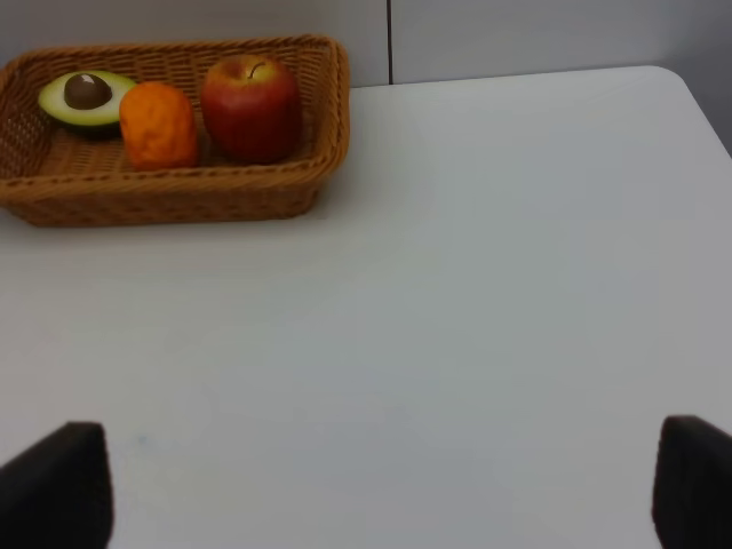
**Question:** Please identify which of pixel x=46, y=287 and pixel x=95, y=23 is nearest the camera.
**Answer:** pixel x=46, y=287

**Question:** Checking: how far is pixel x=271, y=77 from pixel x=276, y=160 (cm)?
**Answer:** 7.1

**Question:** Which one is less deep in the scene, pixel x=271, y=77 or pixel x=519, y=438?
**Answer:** pixel x=519, y=438

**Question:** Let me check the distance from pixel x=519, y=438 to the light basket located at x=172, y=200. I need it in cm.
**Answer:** 30.2

